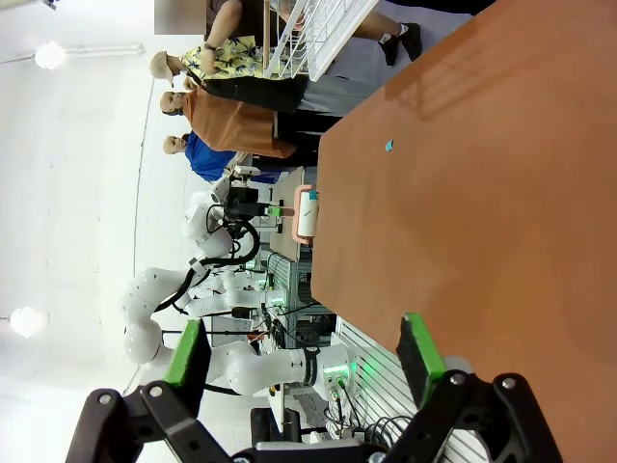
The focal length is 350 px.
Q: Please report how much more distance separates the camera from pixel (217, 142) than from the table at (482, 213).
A: about 4.8 feet
Q: Please report how much more distance separates the camera from pixel (86, 54) than from pixel (297, 298).
A: about 3.3 feet
Q: Please report how much more distance separates the camera from pixel (89, 149) than from pixel (473, 76).
A: about 8.2 feet
Q: Please report how much more distance separates the camera from pixel (42, 326) than from pixel (489, 24).
A: about 7.9 feet
Q: Estimate, in the real 3D scene, the distance from pixel (86, 54) to the table at (482, 213).
A: about 13.9 feet
Q: Using depth, how far is pixel (42, 326) from pixel (217, 142)?
A: about 9.5 feet
